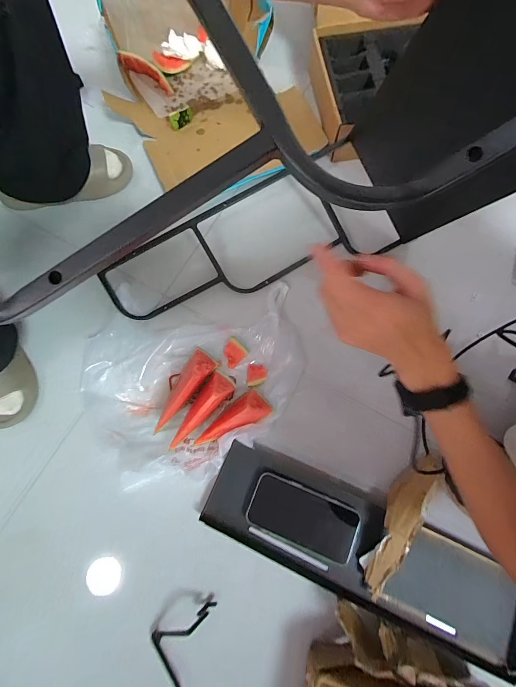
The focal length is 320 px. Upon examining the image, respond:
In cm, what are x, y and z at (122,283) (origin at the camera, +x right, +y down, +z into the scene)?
(-24.6, -11.0, 57.6)

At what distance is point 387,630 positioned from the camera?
1.435 ft

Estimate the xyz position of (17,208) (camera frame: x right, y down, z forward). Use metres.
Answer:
(-0.497, -0.279, 0.654)

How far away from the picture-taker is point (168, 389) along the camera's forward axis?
21.57 inches

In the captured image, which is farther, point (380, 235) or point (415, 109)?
point (380, 235)

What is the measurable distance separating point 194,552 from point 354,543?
0.348 metres

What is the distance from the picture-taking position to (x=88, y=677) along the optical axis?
0.331m

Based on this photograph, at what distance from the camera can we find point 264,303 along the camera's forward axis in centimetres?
58.1

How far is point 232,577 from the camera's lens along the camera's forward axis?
0.540m

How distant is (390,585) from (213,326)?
488 mm

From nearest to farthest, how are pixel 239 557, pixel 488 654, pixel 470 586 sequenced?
pixel 488 654, pixel 470 586, pixel 239 557

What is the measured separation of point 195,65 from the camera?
2.409ft

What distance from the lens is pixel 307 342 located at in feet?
1.812

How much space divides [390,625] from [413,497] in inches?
6.85

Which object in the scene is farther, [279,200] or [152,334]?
[279,200]

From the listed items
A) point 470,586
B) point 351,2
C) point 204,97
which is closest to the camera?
point 351,2

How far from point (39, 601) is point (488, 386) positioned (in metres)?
0.823

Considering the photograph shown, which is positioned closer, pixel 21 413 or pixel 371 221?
pixel 21 413

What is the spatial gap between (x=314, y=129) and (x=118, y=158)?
40.9 cm

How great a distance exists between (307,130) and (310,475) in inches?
27.17

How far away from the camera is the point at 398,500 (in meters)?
0.485

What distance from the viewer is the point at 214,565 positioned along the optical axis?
0.580 metres

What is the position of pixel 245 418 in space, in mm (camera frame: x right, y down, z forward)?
(-19, 109, 461)
